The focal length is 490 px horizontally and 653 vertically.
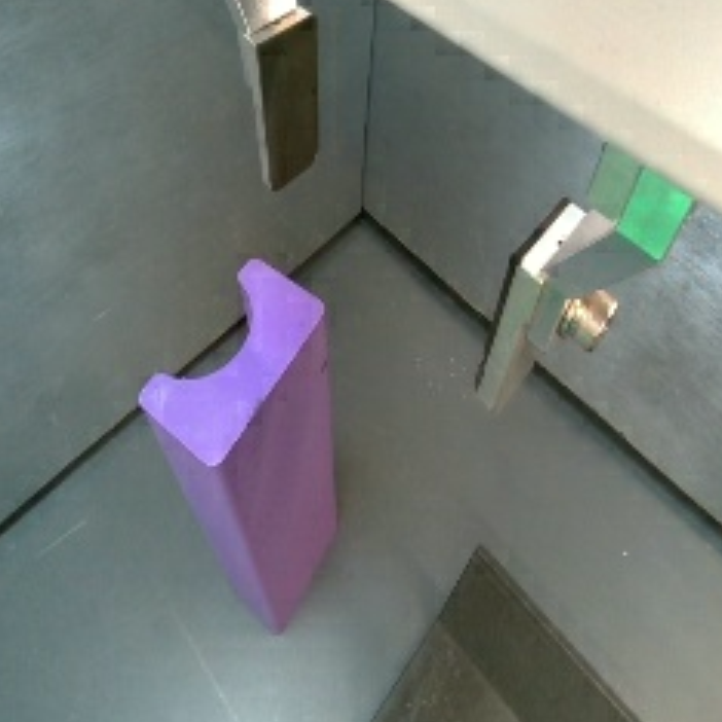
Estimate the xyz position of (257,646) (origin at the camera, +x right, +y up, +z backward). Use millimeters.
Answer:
(-56, -117, -262)

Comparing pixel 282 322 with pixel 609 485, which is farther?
pixel 609 485

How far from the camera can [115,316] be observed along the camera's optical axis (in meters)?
0.312

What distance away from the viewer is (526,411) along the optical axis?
332 millimetres

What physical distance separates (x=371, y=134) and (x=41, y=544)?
12.95 inches

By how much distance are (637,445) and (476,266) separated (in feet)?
0.460

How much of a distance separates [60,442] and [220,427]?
20.8cm

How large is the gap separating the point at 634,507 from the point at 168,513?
11.36 inches

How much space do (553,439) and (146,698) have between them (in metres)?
0.268

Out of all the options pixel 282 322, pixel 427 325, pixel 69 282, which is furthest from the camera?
pixel 427 325

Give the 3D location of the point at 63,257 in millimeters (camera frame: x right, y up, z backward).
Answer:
(-185, 48, -294)

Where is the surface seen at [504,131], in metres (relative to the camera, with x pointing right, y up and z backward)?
(0.105, 0.127, -0.354)

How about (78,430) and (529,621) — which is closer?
(529,621)

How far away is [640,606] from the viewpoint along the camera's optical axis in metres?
0.274

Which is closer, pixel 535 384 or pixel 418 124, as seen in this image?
pixel 535 384

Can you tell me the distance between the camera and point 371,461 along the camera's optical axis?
0.314m

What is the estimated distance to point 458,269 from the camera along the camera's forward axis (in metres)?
0.371

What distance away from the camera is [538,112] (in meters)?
0.341

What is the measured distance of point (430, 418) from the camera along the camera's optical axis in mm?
329

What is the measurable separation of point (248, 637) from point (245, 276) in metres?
0.163

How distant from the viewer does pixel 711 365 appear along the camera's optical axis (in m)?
0.288

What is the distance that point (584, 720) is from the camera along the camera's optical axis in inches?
8.87

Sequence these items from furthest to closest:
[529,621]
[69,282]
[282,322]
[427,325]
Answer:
[427,325] → [69,282] → [529,621] → [282,322]
